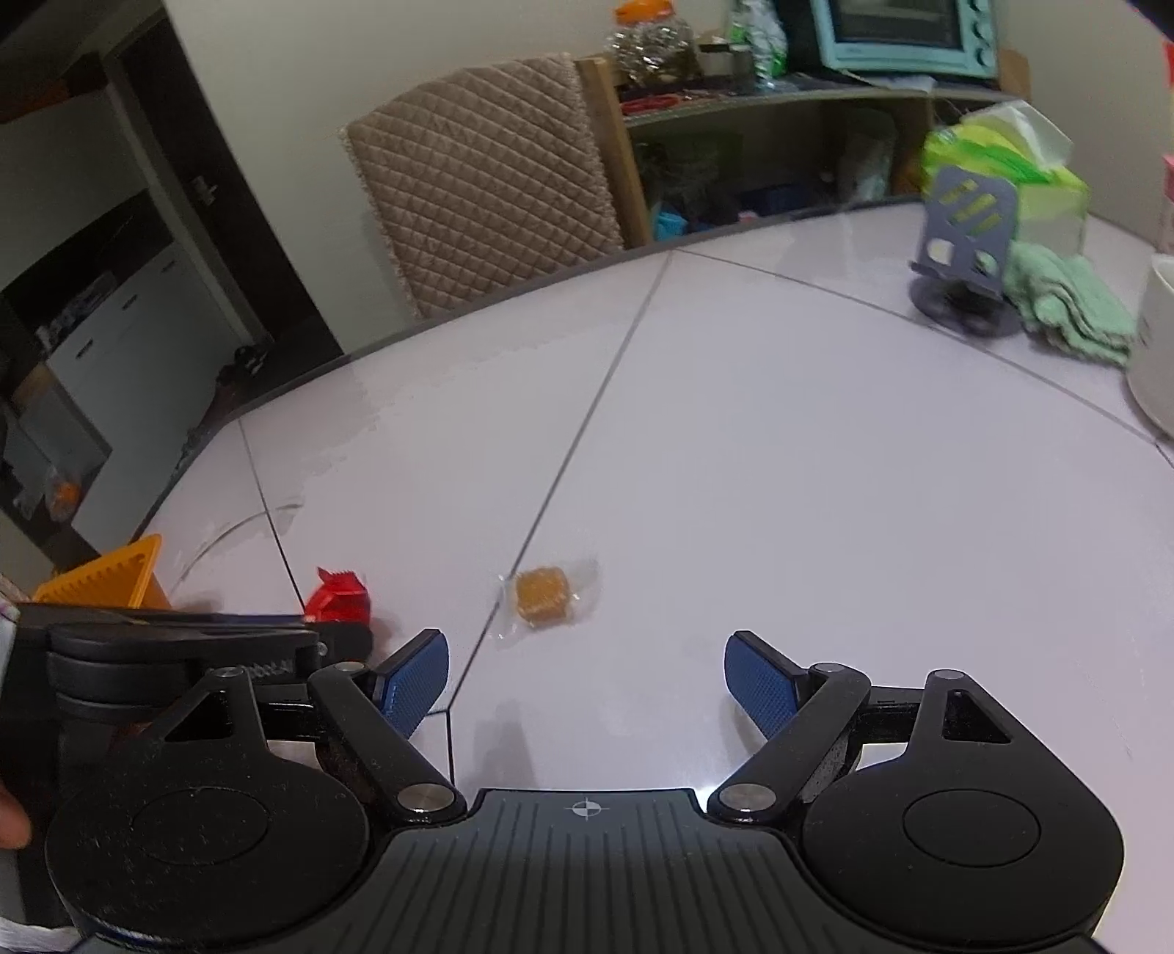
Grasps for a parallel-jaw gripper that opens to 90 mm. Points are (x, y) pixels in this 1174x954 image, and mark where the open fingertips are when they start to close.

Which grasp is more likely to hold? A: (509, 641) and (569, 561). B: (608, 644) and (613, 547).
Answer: A

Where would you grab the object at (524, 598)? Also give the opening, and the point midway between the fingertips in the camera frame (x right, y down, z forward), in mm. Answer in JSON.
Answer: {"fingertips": [[501, 607], [597, 593]], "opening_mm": 43, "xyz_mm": [-17, 40, 233]}

